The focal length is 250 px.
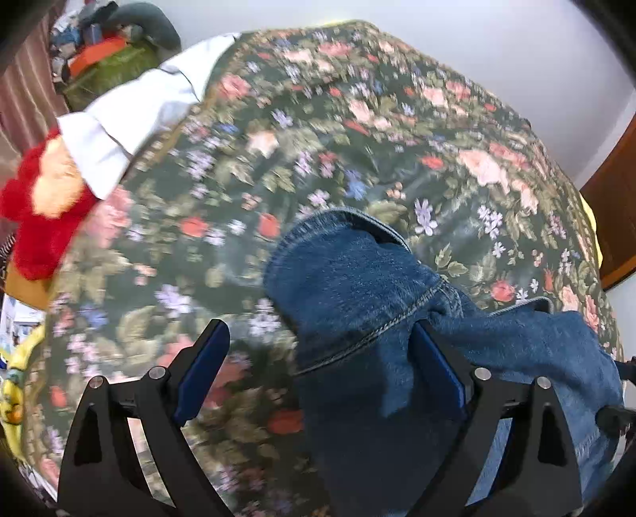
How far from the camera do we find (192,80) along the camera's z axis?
30.4 centimetres

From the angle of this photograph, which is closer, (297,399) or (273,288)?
(273,288)

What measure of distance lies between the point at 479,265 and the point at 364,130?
162 millimetres

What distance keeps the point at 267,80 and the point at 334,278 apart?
1.051 ft

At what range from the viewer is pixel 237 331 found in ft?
0.555

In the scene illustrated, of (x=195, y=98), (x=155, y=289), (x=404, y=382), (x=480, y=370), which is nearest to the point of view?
(x=480, y=370)

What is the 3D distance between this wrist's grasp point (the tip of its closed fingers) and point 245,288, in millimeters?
73

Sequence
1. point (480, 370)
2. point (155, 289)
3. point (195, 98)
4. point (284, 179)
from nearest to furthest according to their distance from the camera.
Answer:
point (480, 370) → point (155, 289) → point (284, 179) → point (195, 98)

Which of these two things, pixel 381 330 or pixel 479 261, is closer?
pixel 381 330

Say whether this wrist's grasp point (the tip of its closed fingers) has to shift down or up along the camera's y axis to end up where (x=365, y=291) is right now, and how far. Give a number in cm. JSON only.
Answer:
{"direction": "up", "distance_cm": 1.9}

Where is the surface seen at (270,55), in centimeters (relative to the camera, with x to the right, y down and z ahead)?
(-8.2, -34.3, 30.5)

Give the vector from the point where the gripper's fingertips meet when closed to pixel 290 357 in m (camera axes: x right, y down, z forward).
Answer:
(-0.021, 0.042, 0.043)

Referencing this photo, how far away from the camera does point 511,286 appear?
0.510ft

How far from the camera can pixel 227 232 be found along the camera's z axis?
0.607ft

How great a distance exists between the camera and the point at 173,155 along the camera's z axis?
0.183m

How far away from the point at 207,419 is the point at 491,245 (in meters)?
0.262

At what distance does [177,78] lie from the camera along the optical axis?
297 mm

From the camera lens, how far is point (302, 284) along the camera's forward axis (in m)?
0.125

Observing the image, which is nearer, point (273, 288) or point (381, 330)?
point (381, 330)

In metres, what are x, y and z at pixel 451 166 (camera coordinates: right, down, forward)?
(0.115, -0.077, 0.177)

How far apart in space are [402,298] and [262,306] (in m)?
0.111

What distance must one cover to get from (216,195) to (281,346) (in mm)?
134

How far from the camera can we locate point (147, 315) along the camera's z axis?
0.485 ft

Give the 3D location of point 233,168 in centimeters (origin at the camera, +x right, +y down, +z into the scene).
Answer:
(-7.4, -7.6, 19.4)

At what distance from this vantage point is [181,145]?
222 mm

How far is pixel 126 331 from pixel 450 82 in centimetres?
62.6

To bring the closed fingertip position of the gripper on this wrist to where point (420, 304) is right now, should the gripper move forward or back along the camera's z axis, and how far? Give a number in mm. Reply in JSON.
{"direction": "back", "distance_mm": 30}
